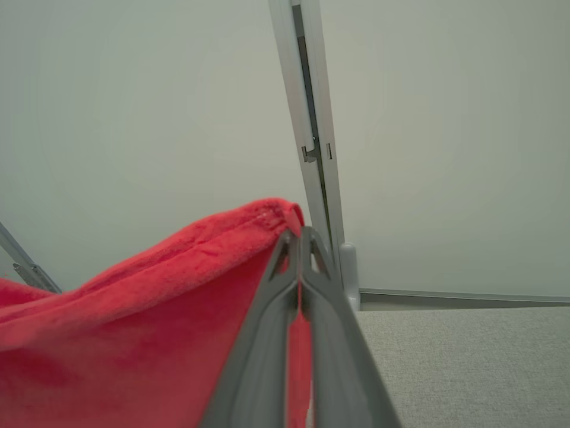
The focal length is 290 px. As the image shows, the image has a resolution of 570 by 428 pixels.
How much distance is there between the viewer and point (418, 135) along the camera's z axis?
1.853ft

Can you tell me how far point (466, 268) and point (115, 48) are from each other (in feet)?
3.050

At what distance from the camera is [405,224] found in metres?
0.682

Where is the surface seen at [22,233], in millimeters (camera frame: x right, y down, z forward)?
(-847, 62, 929)

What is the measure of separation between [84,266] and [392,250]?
97.2 cm

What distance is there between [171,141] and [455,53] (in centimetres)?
58.8

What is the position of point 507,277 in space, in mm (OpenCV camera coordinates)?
(551, 157, 704)

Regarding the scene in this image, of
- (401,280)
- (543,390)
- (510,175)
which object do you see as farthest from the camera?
(401,280)

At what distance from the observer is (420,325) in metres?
0.392

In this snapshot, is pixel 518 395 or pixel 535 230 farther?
pixel 535 230

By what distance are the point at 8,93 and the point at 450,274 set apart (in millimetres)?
1170

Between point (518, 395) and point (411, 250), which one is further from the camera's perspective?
point (411, 250)

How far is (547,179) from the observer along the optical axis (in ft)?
1.830

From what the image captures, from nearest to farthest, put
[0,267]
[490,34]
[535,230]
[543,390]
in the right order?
[543,390]
[490,34]
[535,230]
[0,267]

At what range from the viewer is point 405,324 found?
396mm

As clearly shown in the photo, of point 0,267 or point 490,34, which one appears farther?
point 0,267

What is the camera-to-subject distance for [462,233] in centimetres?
66.4

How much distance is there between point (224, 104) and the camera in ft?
1.986

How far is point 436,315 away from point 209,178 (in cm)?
54.6

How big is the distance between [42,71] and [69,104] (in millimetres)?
84

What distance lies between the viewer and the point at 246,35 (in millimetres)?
529

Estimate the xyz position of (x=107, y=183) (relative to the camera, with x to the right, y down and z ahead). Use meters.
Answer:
(-0.465, -0.078, 0.768)

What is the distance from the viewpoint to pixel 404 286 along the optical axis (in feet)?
2.578
